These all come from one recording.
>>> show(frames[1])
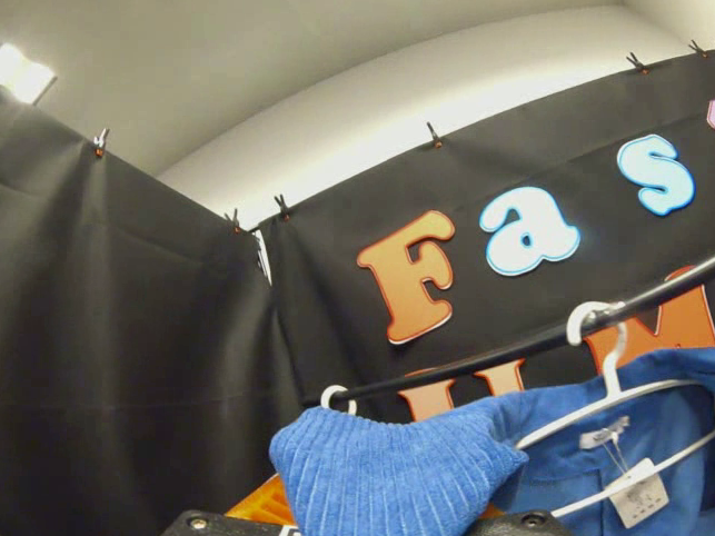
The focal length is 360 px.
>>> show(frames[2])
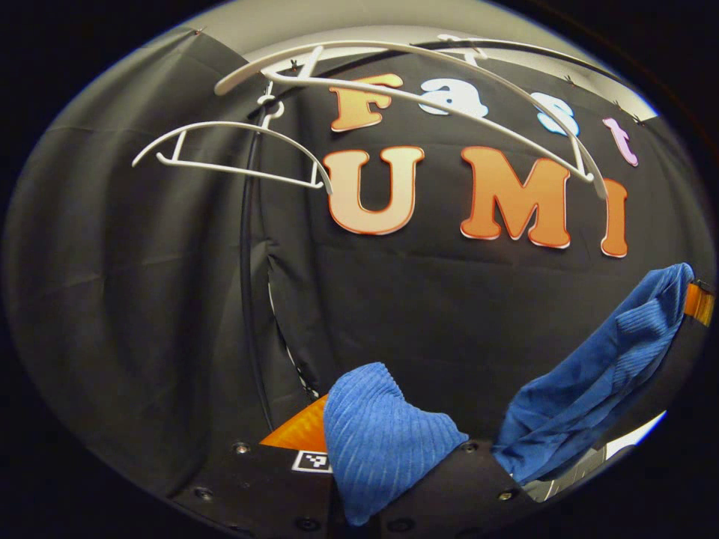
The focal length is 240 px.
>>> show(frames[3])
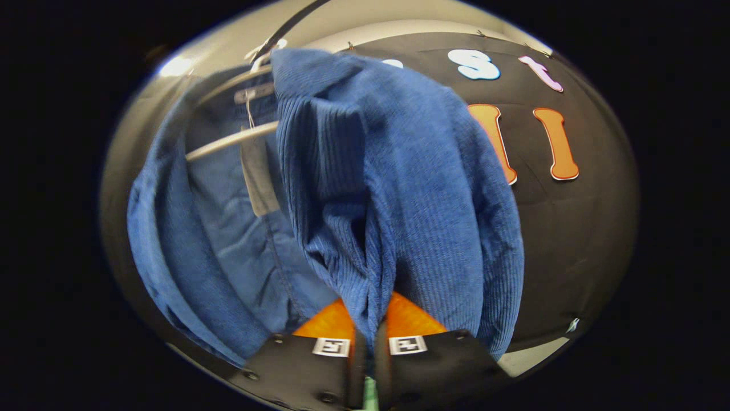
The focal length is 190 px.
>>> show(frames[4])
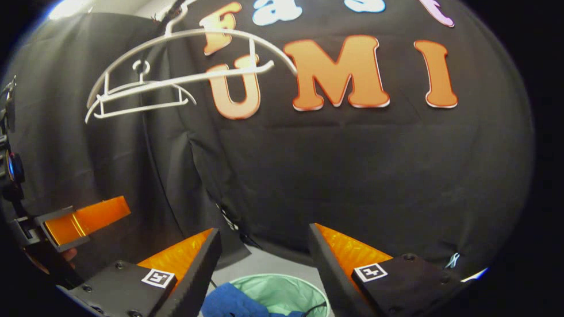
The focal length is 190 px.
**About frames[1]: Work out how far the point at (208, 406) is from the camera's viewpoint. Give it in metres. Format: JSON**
{"value_m": 0.619}

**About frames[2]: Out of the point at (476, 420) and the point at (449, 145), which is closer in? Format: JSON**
{"value": "point at (449, 145)"}

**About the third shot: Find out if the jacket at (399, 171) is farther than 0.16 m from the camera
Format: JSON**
{"value": false}

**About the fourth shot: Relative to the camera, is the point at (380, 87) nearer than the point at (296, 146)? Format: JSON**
{"value": true}

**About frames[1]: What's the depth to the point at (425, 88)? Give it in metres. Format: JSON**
{"value_m": 1.587}

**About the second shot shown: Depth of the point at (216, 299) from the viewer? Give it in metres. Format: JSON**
{"value_m": 0.625}

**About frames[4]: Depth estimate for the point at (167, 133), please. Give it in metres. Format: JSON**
{"value_m": 0.895}

